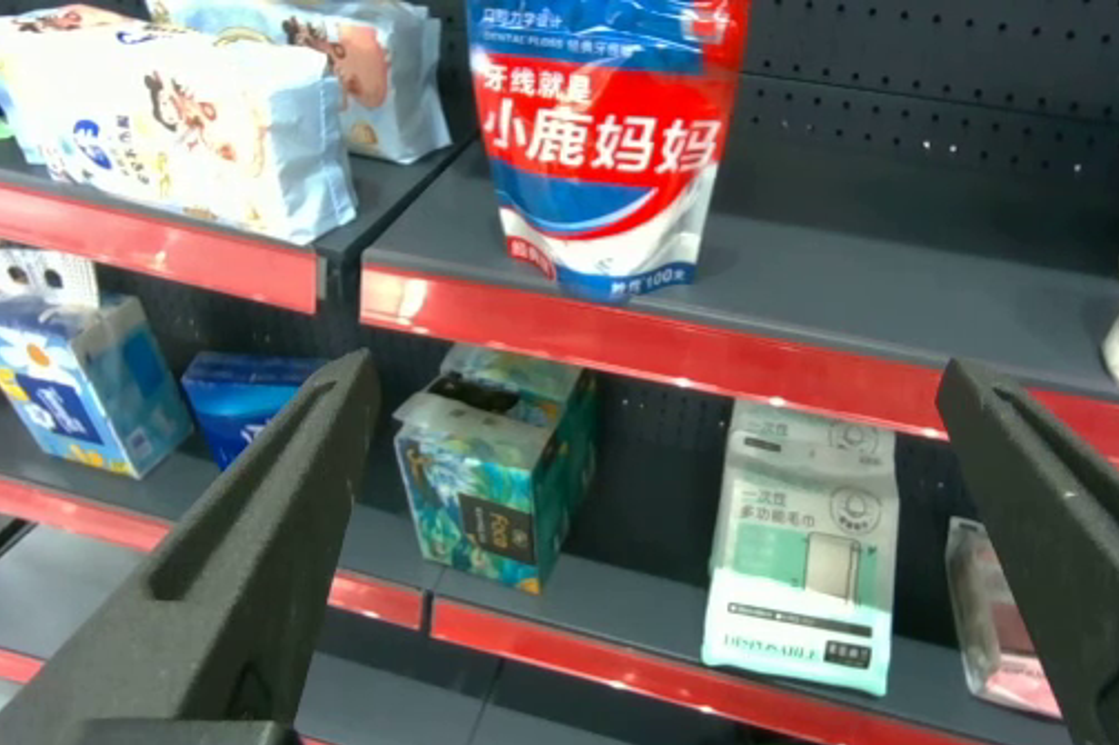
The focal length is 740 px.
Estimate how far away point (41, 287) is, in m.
0.75
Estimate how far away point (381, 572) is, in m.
0.73
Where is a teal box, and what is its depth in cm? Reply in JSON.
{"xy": [72, 359], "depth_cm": 70.0}
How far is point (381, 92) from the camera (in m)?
0.52
